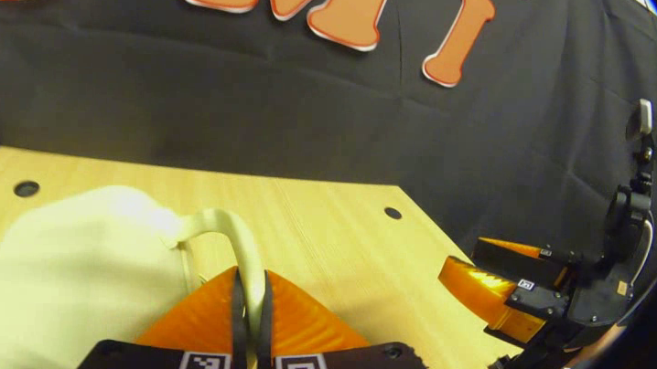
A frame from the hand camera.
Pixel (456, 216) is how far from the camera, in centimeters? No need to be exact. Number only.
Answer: 116
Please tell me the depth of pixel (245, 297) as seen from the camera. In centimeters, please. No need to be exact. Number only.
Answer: 12
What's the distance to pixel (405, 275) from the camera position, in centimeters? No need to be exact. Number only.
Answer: 62
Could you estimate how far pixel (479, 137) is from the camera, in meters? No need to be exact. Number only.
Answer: 0.91
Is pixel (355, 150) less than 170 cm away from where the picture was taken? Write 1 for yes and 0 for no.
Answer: 1
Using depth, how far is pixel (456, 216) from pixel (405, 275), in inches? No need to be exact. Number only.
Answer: 26
